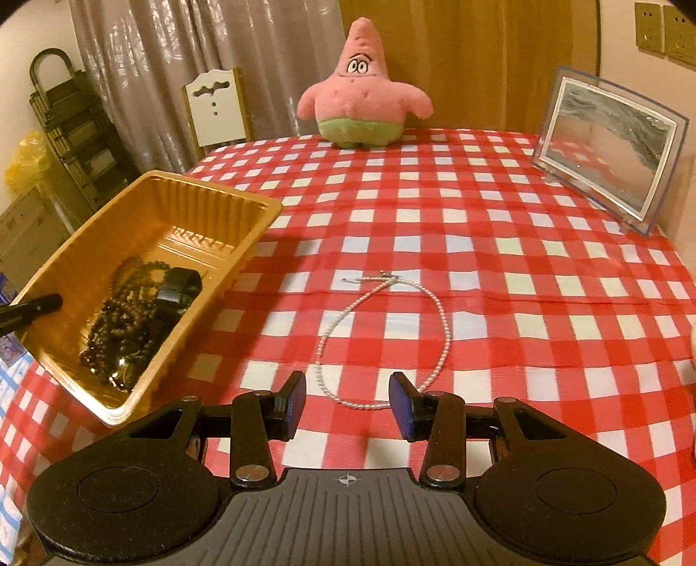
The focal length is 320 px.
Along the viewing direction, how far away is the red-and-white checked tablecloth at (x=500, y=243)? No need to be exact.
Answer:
31 cm
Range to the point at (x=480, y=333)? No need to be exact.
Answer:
24 cm
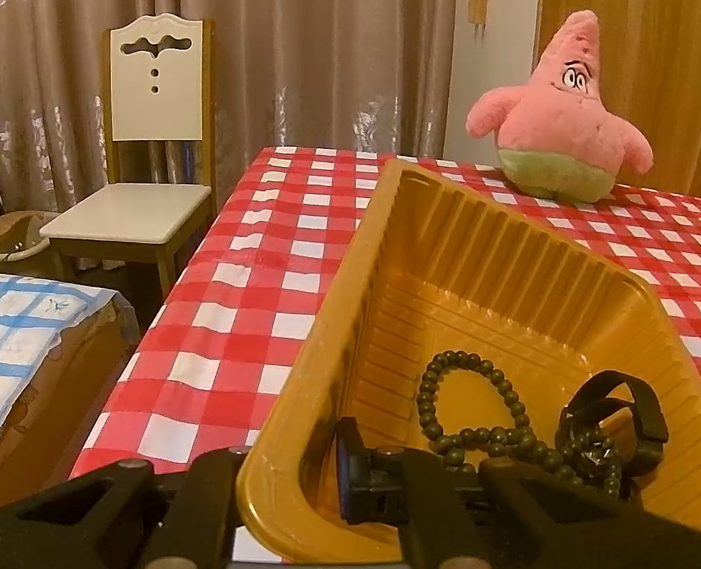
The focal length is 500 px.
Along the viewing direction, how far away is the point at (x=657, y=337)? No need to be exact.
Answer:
28 cm
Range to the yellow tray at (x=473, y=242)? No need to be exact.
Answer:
32 cm
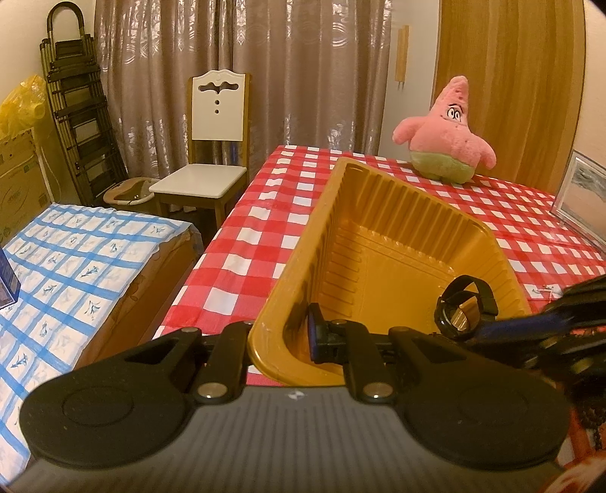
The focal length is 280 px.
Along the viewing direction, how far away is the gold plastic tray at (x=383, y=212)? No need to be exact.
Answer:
32 cm
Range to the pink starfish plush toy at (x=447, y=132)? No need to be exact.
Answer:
49 cm
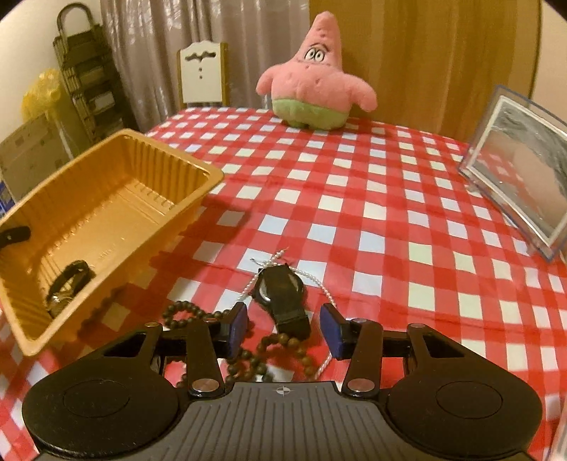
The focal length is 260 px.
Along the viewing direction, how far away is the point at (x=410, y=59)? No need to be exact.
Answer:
40 cm
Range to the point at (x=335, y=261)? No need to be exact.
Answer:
25 cm
